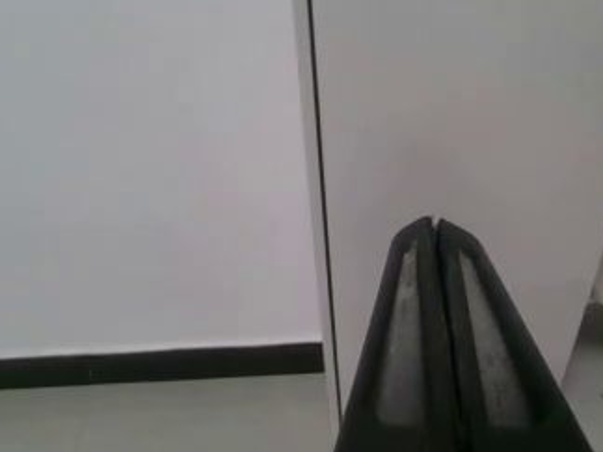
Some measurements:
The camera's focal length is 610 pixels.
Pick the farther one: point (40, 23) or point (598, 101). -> point (40, 23)
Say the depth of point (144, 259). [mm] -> 907 millimetres
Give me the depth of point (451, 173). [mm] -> 468 millimetres
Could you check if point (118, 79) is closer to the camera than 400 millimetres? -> no
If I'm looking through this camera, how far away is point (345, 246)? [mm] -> 509 millimetres
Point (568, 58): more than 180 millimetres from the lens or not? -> yes
